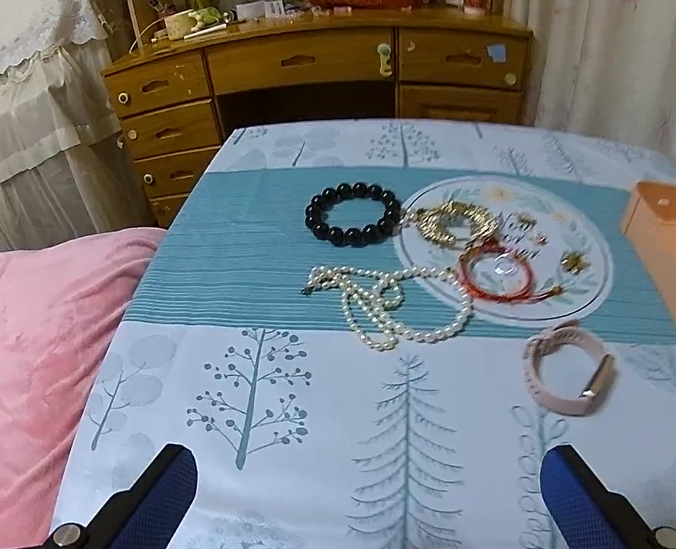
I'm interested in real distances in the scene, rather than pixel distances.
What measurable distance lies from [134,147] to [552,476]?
1.352 metres

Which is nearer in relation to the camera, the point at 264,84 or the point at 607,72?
the point at 607,72

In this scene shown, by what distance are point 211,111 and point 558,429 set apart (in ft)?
3.734

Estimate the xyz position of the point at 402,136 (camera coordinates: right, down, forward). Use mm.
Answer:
(80, -179, 501)

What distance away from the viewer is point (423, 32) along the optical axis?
2.875ft

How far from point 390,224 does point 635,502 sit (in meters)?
0.287

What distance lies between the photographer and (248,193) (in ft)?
1.423

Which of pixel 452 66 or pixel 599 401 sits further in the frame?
pixel 452 66

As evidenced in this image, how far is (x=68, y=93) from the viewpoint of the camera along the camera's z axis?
96.0 centimetres

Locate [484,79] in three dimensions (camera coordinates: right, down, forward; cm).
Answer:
(36.9, -52.5, 93.9)

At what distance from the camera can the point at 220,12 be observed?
4.176ft

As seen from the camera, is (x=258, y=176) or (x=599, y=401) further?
(x=258, y=176)

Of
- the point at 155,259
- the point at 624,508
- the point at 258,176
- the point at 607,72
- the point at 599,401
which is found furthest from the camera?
the point at 607,72

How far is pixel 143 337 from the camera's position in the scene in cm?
30.4

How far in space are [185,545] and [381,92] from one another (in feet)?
3.555

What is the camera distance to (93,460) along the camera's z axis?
0.228 meters

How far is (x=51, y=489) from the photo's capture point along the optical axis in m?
0.341

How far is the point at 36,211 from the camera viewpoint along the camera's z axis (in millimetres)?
1181

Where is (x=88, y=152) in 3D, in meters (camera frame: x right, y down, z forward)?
(-0.790, -0.413, 1.086)

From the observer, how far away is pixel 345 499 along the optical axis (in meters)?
0.202

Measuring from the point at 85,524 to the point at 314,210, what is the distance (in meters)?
0.320

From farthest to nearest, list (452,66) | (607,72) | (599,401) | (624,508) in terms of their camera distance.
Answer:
(452,66) → (607,72) → (599,401) → (624,508)

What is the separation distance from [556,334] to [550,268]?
0.278ft
